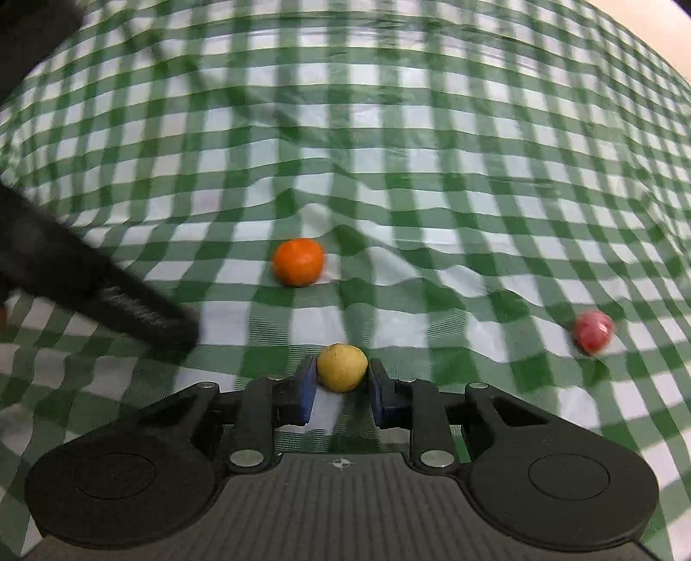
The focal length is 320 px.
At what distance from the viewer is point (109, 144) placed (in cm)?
30.7

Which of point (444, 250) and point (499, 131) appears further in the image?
point (499, 131)

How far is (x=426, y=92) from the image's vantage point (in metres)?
0.325

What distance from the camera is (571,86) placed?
0.317 meters

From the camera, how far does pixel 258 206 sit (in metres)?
0.298

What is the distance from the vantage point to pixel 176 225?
28.0 centimetres

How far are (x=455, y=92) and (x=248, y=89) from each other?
249 mm

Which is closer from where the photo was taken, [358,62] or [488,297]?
[488,297]

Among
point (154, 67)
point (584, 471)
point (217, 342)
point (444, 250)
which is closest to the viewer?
point (584, 471)

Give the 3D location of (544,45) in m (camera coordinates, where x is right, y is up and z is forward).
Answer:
(0.297, 0.361, 0.304)

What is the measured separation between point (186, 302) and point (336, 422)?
131 millimetres

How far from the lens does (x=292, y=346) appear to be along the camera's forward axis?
0.585ft

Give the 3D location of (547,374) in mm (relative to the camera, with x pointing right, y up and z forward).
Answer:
(123, -52, 162)

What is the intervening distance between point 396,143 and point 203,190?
218mm

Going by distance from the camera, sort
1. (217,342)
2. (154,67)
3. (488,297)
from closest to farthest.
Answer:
(217,342), (488,297), (154,67)

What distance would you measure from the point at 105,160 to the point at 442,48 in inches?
17.96

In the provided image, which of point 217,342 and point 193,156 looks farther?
point 193,156

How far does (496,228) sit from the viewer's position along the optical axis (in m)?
0.285

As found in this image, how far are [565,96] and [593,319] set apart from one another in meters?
0.361

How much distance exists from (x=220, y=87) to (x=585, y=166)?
474mm

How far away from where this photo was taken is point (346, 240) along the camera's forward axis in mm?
247

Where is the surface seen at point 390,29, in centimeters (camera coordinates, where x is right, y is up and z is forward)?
(5.8, 32.4, 30.5)

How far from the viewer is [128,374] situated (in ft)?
0.490
